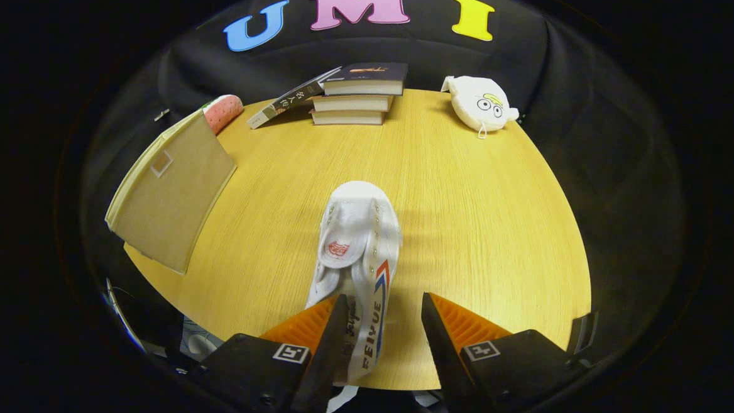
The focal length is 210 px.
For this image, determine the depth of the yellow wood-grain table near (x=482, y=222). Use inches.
9.5 inches.
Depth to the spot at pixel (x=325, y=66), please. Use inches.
Approximately 23.7 inches.
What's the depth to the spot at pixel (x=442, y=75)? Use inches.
Estimated at 23.5 inches.
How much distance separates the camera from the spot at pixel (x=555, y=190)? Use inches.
Estimated at 10.1 inches.
